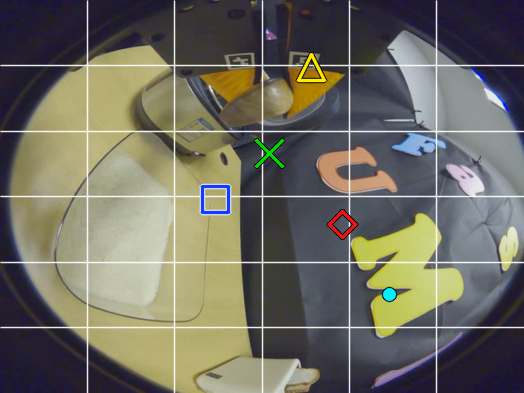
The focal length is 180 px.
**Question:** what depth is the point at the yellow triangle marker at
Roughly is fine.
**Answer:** From the lens, the point at the yellow triangle marker is about 6cm away.

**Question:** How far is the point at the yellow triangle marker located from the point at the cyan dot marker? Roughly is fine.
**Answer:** The estimated distance from the point at the cyan dot marker to the point at the yellow triangle marker is 51cm.

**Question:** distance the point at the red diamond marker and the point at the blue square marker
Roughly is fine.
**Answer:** As the crow flies, the point at the red diamond marker to the point at the blue square marker is 40cm.

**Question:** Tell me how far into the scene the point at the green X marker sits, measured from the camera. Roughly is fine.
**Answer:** Relative to the camera, the point at the green X marker sits at a depth of 89cm.

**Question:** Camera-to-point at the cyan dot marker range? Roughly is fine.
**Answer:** From the viewpoint of this photo, the point at the cyan dot marker is 30cm away.

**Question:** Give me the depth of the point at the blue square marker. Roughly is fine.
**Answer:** The point at the blue square marker is at a depth of 56cm.

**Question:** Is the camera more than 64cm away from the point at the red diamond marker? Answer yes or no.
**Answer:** No.

